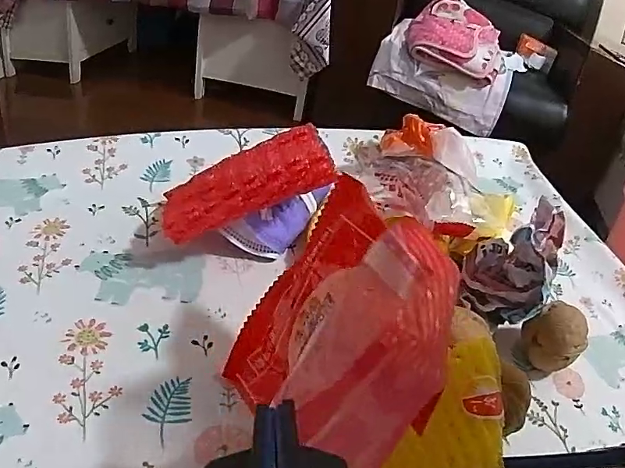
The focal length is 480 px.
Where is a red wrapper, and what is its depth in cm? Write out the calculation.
Location: (294, 163)
Edges: (162, 216), (327, 149)
Apparent size = sqrt((327 - 162)^2 + (216 - 149)^2) = 178 px
Real size ≈ 9.0 cm
Depth = focal length * real size / apparent size = 480 * 9.0 / 178 = 24.3 cm
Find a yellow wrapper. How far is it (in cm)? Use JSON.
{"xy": [463, 437], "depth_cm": 15.1}
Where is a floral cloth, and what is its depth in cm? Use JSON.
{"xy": [30, 388], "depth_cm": 18.2}
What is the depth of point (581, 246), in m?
0.317
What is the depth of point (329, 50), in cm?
125.0
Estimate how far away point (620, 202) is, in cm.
108.4
